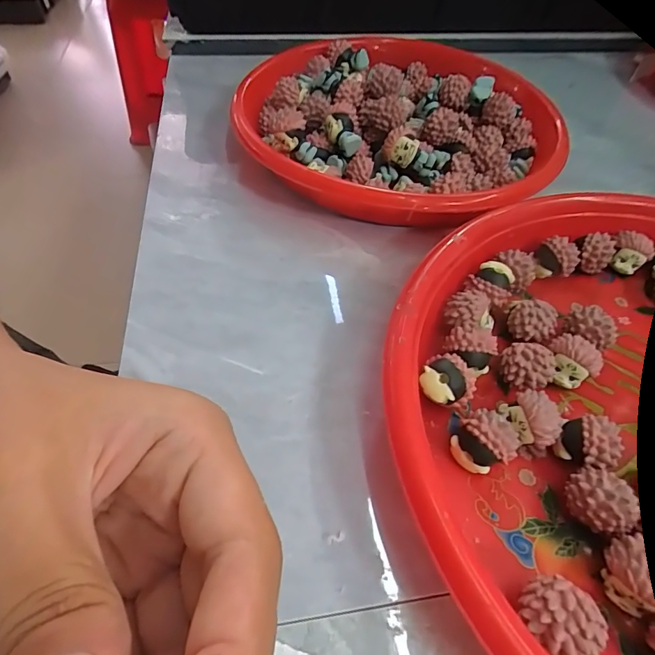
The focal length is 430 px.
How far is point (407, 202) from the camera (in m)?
0.246
